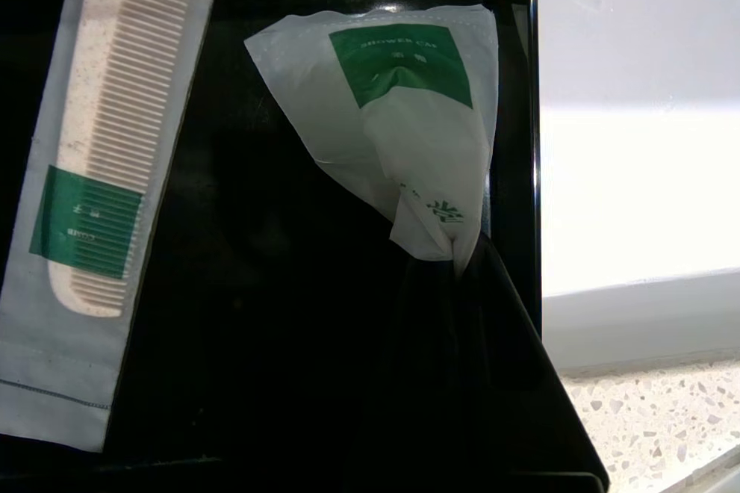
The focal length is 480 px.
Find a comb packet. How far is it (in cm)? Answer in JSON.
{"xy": [89, 207], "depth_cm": 14.8}
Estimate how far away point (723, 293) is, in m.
0.281
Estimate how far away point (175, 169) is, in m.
0.152
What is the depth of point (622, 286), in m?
0.303
